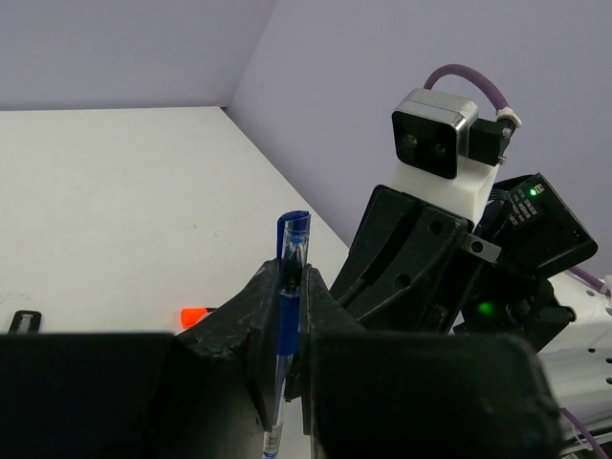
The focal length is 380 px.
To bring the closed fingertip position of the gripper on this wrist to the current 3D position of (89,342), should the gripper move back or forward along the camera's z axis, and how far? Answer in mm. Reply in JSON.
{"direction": "back", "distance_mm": 116}

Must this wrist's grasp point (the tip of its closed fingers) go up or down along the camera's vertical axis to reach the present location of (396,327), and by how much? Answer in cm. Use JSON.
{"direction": "down", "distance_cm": 3.5}

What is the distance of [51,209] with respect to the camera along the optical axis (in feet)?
1.64

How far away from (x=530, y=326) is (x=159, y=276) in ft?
1.46

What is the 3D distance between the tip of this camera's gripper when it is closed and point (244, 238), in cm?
51.9

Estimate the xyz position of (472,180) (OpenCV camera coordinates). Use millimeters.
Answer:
(94, -30, 210)

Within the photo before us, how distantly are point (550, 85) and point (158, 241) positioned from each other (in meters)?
0.64

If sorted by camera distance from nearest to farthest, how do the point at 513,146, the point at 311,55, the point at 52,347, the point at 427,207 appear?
the point at 52,347 < the point at 427,207 < the point at 513,146 < the point at 311,55

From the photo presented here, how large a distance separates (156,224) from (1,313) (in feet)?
0.74

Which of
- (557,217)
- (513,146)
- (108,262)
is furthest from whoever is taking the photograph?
(513,146)

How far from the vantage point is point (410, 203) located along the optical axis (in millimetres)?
213

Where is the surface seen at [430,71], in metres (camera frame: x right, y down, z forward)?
(0.221, -0.287, 0.662)

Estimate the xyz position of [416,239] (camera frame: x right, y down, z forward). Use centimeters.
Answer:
(6.0, 0.4, 20.5)

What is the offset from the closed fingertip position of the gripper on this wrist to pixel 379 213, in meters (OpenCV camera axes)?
(0.049, -0.028, 0.070)

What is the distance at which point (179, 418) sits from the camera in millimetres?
38

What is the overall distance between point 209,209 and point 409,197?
1.616 ft

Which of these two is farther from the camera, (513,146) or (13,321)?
(513,146)

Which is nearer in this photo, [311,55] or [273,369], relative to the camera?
[273,369]

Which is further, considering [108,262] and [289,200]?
[289,200]

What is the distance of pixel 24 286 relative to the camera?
42.2 cm

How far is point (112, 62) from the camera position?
24.77 inches

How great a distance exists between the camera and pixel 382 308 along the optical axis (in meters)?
0.19

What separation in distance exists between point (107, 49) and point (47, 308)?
1.403 ft

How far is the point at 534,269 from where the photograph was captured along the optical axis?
0.26 m

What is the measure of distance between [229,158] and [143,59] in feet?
0.77

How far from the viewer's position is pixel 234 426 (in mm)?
61

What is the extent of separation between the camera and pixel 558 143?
1.925 ft
